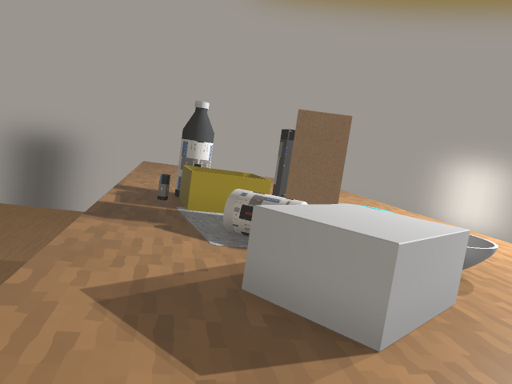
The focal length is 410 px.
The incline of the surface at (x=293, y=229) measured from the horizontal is 90 degrees.
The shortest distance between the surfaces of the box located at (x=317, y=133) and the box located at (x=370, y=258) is 6.2 inches.
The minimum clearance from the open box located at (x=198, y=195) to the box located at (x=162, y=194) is 1.0 inches.
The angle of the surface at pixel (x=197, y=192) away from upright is 0 degrees.
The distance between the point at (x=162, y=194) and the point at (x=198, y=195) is 4.3 inches.
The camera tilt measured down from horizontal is 6 degrees.
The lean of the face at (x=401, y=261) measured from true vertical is 0 degrees.
